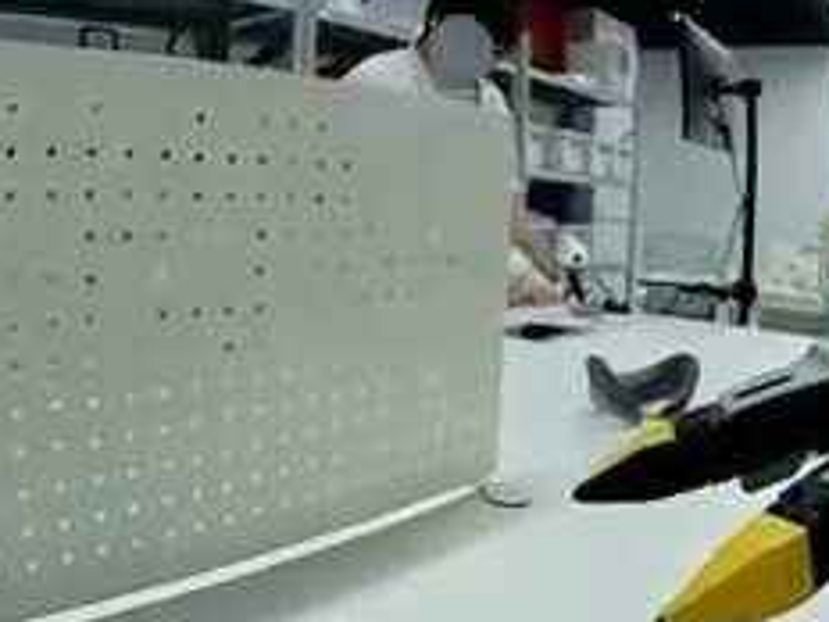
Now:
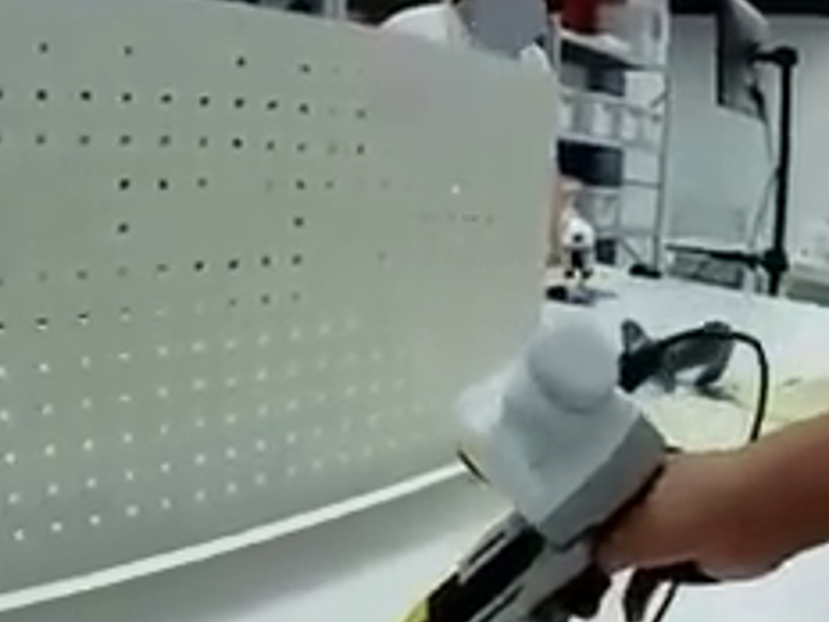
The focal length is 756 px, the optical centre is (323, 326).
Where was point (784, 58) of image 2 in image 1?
[749, 90]
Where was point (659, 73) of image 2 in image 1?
[627, 108]
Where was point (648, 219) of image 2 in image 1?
[620, 254]
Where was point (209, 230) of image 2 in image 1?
[172, 280]
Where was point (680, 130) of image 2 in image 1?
[648, 165]
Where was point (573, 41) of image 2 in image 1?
[542, 79]
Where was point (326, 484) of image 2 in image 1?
[293, 523]
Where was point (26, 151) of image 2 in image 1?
out of view
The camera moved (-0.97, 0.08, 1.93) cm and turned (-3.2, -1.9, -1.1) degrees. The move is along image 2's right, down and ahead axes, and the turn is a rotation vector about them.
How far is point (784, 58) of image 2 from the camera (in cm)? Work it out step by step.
Match in image 1: (749, 90)
Lens distortion: too large to triangulate
Depth by eye: about 183.3 cm
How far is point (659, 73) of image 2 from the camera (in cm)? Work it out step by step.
Match in image 1: (627, 108)
Lens distortion: too large to triangulate
Depth by eye: about 459.5 cm
